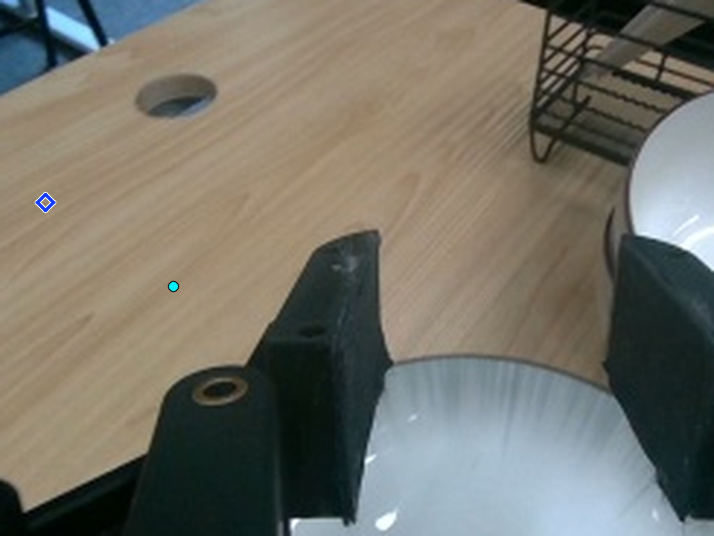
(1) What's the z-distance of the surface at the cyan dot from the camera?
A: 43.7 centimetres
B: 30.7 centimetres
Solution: B
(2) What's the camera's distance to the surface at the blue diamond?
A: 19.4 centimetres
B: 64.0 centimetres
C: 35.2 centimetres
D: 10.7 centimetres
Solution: C
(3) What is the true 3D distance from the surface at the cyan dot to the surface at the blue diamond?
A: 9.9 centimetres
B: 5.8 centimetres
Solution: A
